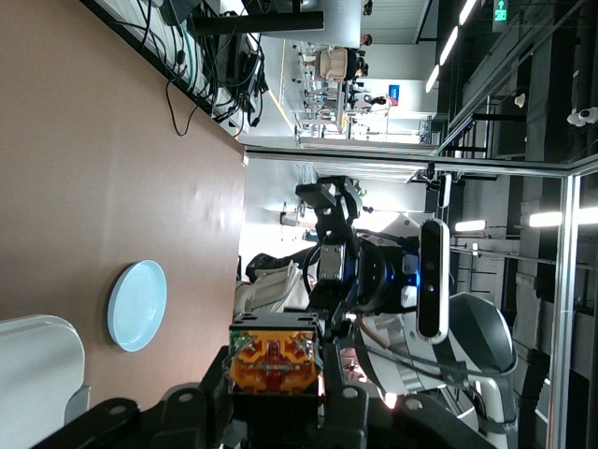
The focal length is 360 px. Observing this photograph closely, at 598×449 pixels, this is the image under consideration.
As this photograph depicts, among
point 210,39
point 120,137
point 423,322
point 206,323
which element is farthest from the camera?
point 206,323

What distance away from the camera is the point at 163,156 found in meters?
0.825

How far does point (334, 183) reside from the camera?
33.9cm

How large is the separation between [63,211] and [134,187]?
183 millimetres

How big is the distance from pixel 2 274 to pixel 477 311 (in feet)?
1.899

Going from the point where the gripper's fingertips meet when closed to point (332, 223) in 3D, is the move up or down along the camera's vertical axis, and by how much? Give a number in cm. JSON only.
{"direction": "up", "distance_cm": 6.7}

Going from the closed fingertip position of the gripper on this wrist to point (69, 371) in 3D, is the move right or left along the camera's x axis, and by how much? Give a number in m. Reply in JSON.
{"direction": "left", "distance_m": 0.222}

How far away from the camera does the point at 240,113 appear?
1336 mm

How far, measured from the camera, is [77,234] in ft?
1.900

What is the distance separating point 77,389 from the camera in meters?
0.367

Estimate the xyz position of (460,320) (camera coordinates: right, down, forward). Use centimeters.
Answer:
(16.8, 9.8, 38.4)

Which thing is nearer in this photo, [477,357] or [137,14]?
[477,357]

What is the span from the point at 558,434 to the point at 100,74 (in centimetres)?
160.6

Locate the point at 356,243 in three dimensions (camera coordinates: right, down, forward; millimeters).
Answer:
(51, 14, 339)

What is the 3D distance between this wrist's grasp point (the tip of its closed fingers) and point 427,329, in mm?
169

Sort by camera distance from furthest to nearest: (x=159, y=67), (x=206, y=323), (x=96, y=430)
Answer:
1. (x=206, y=323)
2. (x=159, y=67)
3. (x=96, y=430)

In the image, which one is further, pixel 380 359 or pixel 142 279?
pixel 142 279

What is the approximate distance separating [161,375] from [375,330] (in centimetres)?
70.6

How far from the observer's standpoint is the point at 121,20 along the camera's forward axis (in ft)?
2.170

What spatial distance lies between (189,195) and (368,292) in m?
0.747

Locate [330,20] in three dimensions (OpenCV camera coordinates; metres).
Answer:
(0.079, -0.579, 1.001)

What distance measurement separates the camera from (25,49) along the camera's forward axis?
47.5 centimetres

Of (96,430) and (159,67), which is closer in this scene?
(96,430)

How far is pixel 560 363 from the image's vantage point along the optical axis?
118.1 centimetres

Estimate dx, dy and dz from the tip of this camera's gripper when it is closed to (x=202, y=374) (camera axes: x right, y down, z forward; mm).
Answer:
(-295, 384, 938)

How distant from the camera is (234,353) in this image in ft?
0.465

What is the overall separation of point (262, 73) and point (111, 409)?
136.7cm
